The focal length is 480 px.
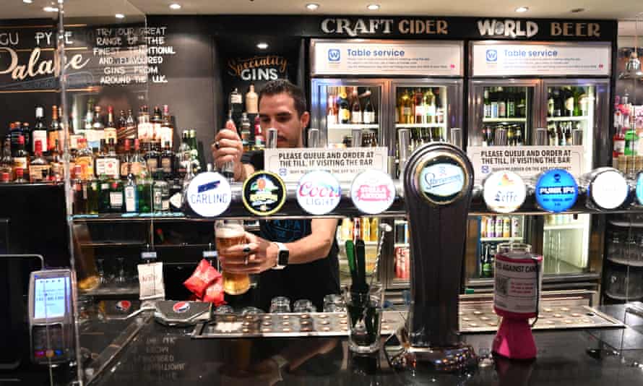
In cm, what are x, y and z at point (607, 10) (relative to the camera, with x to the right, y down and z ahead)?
(226, -144, 377)

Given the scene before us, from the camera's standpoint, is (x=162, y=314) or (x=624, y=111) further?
(x=624, y=111)

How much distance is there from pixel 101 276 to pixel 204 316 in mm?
317

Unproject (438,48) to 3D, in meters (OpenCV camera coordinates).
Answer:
(0.93, -1.15, 3.82)

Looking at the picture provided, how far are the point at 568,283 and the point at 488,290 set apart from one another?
754 millimetres

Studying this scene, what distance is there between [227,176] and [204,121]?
2935 millimetres

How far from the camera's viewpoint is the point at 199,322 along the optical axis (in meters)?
1.32

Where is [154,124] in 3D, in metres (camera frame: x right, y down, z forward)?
(-1.32, -0.54, 3.76)

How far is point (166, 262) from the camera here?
362 cm

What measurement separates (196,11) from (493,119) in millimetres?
2569

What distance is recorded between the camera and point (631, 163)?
4.39 ft

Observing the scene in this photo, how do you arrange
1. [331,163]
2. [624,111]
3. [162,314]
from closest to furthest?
[331,163]
[162,314]
[624,111]

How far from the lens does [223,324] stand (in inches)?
51.6

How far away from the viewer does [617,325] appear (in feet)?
4.22

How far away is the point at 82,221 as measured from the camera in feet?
3.88

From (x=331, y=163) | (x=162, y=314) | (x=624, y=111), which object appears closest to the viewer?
(x=331, y=163)

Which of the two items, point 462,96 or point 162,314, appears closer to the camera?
point 162,314

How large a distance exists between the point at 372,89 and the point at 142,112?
2.45m

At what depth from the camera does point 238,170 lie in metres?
1.30

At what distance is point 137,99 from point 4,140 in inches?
94.7

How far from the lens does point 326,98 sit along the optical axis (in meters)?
3.79

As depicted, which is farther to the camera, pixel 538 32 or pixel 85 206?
pixel 538 32

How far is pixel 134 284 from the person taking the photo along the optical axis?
1501 millimetres
